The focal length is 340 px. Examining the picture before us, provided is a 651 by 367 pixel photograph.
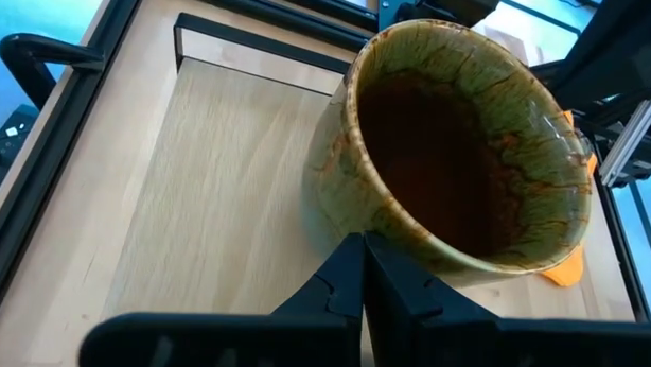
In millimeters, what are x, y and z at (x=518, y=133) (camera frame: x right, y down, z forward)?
(91, -24, 160)

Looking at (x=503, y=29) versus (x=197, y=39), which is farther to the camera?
(x=503, y=29)

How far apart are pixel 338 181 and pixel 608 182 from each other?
647mm

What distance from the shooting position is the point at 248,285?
0.186 meters

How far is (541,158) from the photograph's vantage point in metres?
0.152

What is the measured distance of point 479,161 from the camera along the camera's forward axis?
178 mm

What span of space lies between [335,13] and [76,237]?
421 millimetres

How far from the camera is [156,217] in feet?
0.600

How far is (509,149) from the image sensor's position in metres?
0.165

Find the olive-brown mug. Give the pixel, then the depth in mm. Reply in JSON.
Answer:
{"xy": [452, 151], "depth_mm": 184}

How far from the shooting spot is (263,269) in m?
0.192

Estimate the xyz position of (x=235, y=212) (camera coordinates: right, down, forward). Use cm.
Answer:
(-5.2, 1.7, 20.0)

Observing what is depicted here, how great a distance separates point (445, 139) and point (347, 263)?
0.127 metres

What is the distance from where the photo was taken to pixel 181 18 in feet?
0.662

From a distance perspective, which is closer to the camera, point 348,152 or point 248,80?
point 348,152

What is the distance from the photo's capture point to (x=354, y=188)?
10.9cm

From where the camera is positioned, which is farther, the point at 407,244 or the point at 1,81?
the point at 1,81
